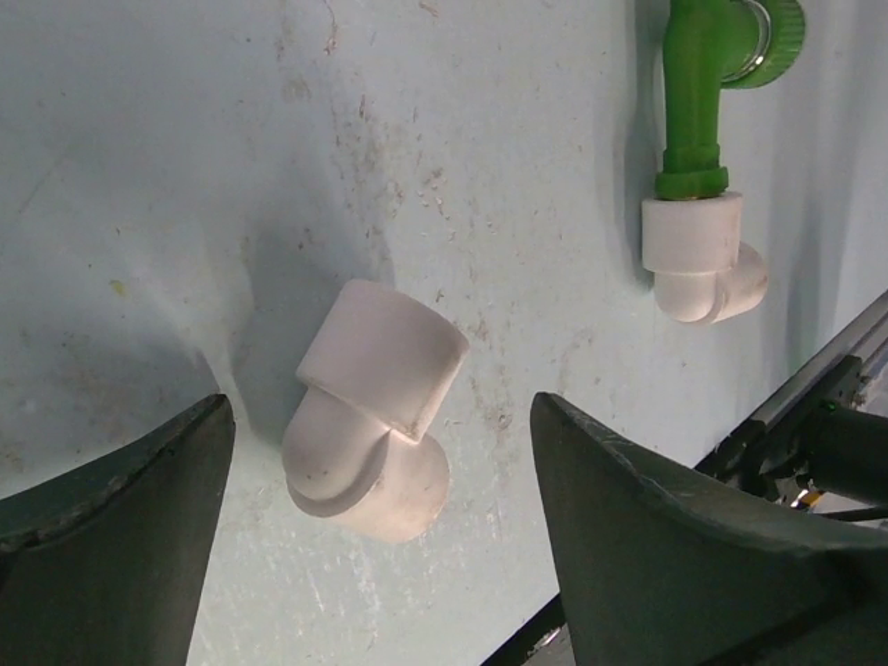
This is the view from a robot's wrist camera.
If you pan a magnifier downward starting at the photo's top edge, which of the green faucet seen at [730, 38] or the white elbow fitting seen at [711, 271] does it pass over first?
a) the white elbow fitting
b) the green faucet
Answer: b
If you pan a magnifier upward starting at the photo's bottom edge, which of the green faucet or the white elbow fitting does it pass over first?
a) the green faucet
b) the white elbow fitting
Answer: b
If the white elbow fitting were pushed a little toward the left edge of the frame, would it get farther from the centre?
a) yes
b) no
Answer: b
